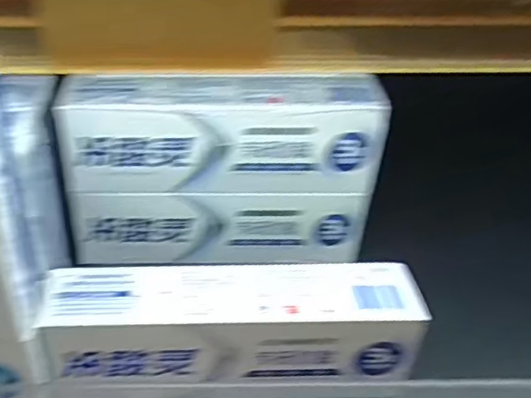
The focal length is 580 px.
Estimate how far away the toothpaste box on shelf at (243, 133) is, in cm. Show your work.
Opposite edges: (56, 128), (388, 128)
True size: about 20.8 cm
Apparent size = 388 - 56 = 332 px
Depth = focal length * true size / apparent size = 580 * 20.8 / 332 = 36.3 cm
